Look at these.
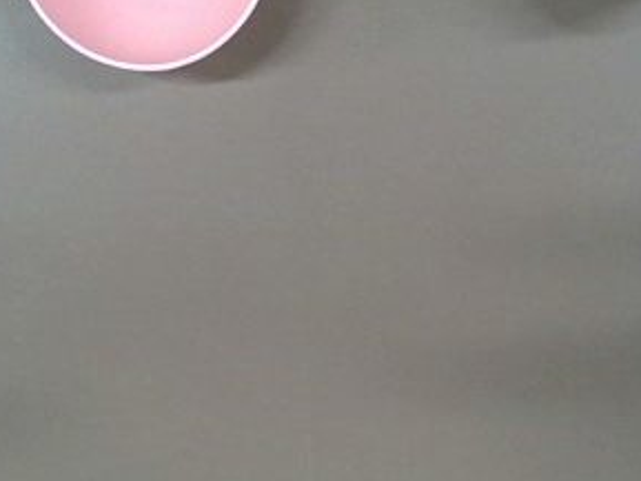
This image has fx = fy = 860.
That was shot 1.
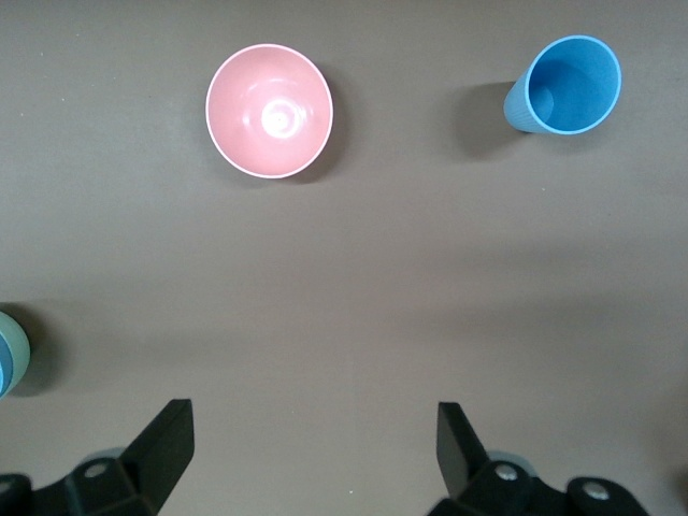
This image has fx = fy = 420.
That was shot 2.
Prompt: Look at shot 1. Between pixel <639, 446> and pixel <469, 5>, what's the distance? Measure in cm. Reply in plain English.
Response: About 28.6cm, straight-line.

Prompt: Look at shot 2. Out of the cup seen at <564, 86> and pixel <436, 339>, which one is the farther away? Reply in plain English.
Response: Probably pixel <436, 339>.

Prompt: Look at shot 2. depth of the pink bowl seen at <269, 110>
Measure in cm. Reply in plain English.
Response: Its depth is about 47.5cm.

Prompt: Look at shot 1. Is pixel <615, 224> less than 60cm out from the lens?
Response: yes

